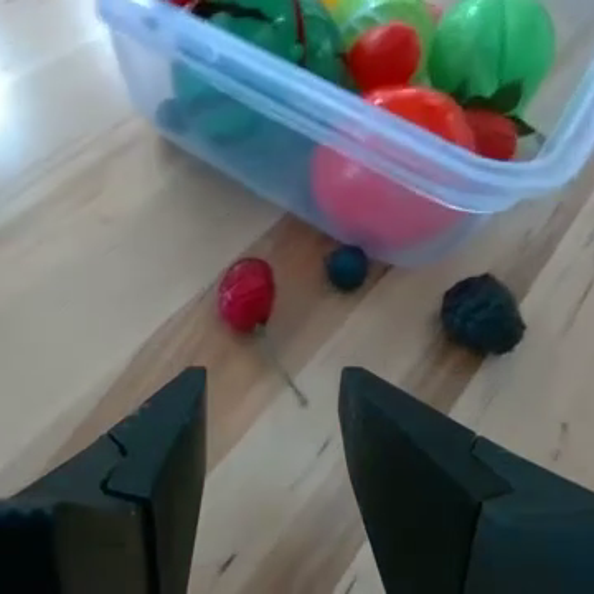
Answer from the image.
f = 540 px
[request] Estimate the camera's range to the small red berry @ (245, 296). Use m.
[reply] about 0.167 m
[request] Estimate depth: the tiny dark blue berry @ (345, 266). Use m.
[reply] about 0.183 m
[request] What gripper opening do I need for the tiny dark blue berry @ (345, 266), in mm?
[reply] about 16 mm
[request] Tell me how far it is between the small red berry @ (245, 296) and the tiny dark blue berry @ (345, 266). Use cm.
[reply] about 4.0 cm
